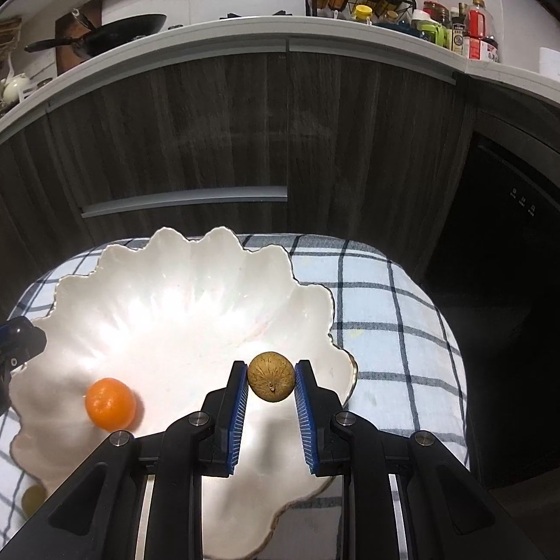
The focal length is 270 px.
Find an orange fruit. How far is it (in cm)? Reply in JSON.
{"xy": [110, 401], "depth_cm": 16.2}
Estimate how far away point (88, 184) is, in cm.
53.3
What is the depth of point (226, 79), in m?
0.375
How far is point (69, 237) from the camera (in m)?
0.657
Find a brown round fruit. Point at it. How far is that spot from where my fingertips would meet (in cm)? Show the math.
Where the fingertips would meet: at (272, 370), depth ≈ 12.9 cm
Brown round fruit: at (270, 372), depth ≈ 10.8 cm
Ahead = object depth − fingertip depth = 10.8 − 12.9 = -2.1 cm
Right of the fingertips ≈ -0.1 cm
Down from the fingertips ≈ -0.5 cm
Total distance = √(ahead² + right² + down²) = √((-2.1)² + (-0.1)² + (-0.5)²) = 2.2 cm
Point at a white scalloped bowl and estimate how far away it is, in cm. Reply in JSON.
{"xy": [163, 318], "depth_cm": 25.8}
